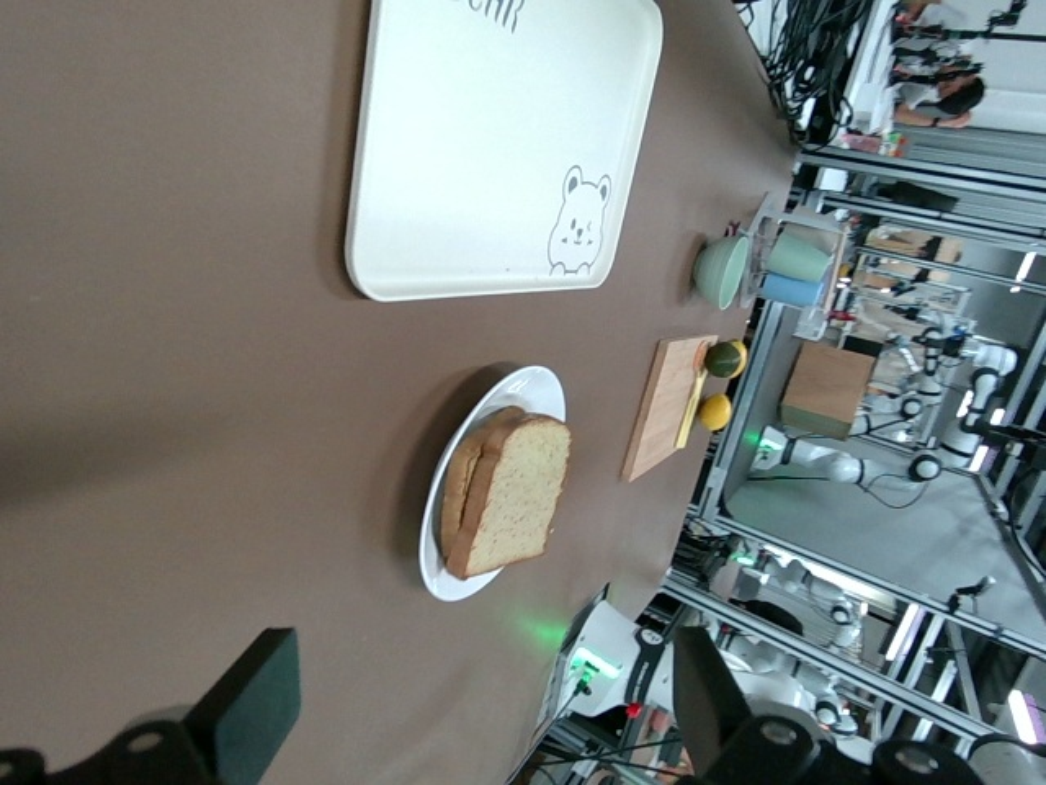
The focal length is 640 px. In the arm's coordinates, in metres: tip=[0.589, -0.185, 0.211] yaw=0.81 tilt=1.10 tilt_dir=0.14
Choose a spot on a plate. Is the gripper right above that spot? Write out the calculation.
Plate: pixel (437, 555)
Going straight down, the gripper lands at: (59, 386)
Error right in the image: about 0.172 m
Error up in the image: about -0.285 m
Image right, in the arm's axes = (cos(yaw), sin(yaw)) = (cos(0.81), sin(0.81)) = (0.689, 0.724)
Image up, in the arm's axes = (-sin(yaw), cos(yaw)) = (-0.724, 0.689)
Move = error right * image right + error up * image up = 0.172 * (0.689, 0.724) + (-0.285) * (-0.724, 0.689) = (0.325, -0.072) m
New position = tip + move = (0.589, -0.185) + (0.325, -0.072) = (0.914, -0.257) m
Length of the move = sqrt(0.325^2 + (-0.072)^2) = 0.333 m
Lined up (within 0.02 m)? 0.333 >= 0.02, so no
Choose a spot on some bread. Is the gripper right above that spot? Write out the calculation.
Bread: pixel (512, 489)
Going straight down, the gripper lands at: (59, 386)
Error right in the image: about 0.231 m
Error up in the image: about -0.237 m
Image right, in the arm's axes = (cos(yaw), sin(yaw)) = (cos(0.81), sin(0.81)) = (0.689, 0.724)
Image up, in the arm's axes = (-sin(yaw), cos(yaw)) = (-0.724, 0.689)
Move = error right * image right + error up * image up = 0.231 * (0.689, 0.724) + (-0.237) * (-0.724, 0.689) = (0.331, 0.004) m
New position = tip + move = (0.589, -0.185) + (0.331, 0.004) = (0.920, -0.181) m
Length of the move = sqrt(0.331^2 + 0.004^2) = 0.331 m
Lined up (within 0.02 m)? 0.331 >= 0.02, so no
